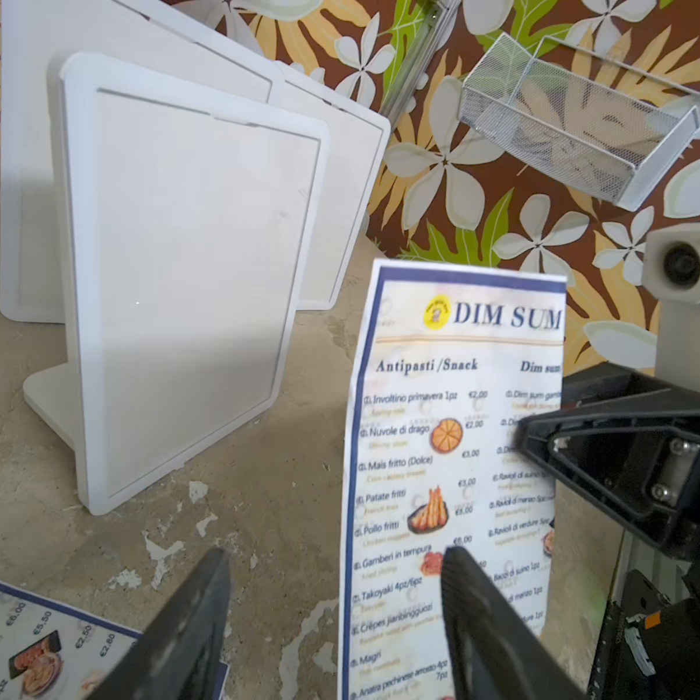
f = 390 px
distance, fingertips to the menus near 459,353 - 9.4 centimeters
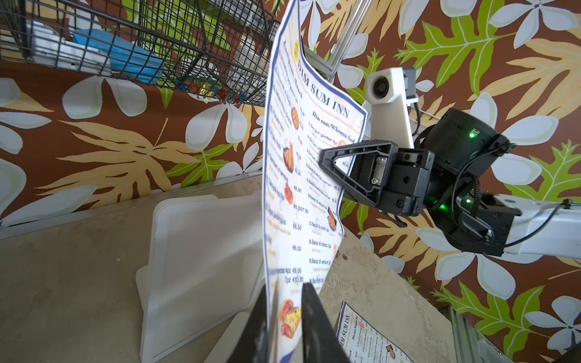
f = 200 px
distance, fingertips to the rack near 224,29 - 42.6 centimeters
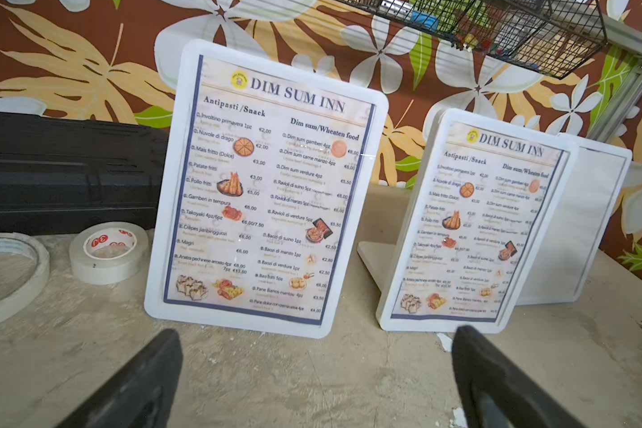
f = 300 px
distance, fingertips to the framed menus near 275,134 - 17.8 centimeters
